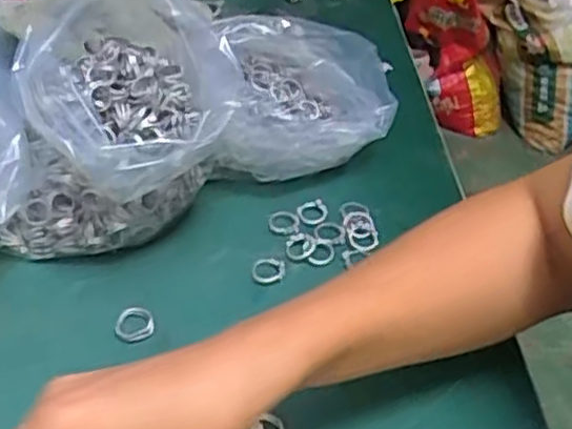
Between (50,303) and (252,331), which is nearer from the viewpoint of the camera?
(252,331)

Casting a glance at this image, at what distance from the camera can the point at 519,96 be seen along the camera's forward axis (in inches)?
74.91

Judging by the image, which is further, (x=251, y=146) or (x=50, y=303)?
(x=251, y=146)

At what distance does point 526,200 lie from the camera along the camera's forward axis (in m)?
0.395

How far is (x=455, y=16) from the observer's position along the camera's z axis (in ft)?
5.681

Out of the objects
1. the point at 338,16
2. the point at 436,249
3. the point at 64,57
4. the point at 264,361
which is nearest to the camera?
the point at 264,361

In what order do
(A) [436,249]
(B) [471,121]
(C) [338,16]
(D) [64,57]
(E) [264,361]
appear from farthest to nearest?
(B) [471,121] > (C) [338,16] > (D) [64,57] > (A) [436,249] > (E) [264,361]

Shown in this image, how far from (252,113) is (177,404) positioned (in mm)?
293

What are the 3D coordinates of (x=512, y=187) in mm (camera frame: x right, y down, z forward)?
(122, -14, 405)

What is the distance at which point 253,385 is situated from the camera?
29.9cm

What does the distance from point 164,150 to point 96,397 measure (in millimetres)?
184

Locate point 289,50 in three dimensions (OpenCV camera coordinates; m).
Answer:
(0.003, -0.131, 0.597)

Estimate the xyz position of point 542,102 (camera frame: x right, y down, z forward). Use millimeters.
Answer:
(642, -281, 1877)

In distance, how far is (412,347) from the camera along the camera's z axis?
36.5cm

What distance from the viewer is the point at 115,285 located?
1.538 feet

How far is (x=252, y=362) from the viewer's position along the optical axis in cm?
30.2

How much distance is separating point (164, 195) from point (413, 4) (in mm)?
1448

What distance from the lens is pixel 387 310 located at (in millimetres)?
344

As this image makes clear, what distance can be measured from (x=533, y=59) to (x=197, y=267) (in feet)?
5.222

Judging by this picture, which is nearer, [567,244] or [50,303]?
[567,244]

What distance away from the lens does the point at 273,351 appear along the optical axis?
1.001ft

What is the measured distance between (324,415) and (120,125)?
0.214m

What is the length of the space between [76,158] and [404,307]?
21.6 cm
